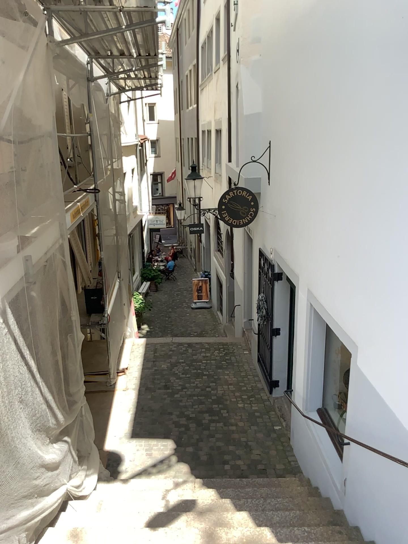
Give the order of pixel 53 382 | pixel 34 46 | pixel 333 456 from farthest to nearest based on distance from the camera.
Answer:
pixel 333 456
pixel 53 382
pixel 34 46

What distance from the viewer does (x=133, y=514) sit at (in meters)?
3.76

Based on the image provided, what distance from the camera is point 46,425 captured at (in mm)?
3229

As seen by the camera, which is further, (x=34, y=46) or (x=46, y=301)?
(x=46, y=301)

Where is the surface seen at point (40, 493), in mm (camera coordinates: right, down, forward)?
(-1152, 1559, 3168)

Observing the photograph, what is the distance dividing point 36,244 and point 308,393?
10.6ft

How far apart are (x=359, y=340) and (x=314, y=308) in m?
1.27

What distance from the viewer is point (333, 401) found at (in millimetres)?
4414

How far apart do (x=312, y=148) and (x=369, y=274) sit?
1.63m

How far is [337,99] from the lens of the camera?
348 centimetres

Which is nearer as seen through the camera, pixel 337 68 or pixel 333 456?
pixel 337 68

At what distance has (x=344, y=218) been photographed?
3463 millimetres

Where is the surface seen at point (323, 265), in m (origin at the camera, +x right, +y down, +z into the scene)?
(1.05, -0.04, 4.03)

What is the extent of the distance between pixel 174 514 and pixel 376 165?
3152mm

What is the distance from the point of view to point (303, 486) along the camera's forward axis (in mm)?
4641

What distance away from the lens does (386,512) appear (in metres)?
2.89

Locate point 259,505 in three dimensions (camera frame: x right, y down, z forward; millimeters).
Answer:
(491, 2124, 4082)

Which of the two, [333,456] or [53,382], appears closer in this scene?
[53,382]

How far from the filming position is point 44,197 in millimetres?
3498

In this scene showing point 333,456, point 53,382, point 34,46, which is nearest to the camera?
point 34,46

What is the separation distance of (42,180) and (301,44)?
9.11 feet

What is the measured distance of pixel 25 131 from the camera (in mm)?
2947

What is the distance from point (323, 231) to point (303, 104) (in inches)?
52.5
